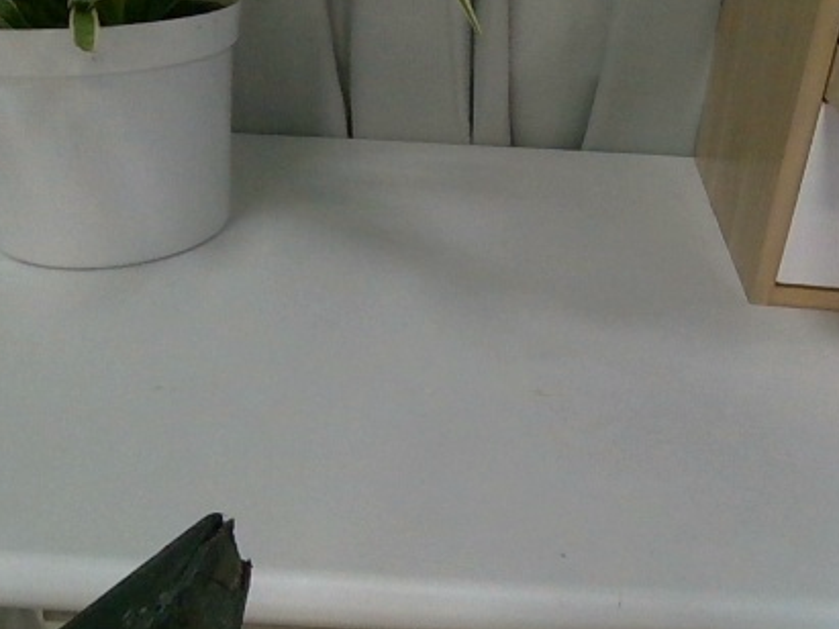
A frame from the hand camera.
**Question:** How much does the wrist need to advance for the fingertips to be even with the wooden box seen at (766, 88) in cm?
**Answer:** I'd say 40.2cm.

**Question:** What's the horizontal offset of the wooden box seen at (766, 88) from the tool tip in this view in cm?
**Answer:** Around 14.7cm right.

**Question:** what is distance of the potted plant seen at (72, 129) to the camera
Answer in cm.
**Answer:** I'd say 41.7cm.

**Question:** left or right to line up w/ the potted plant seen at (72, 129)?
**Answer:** Hmm, left.

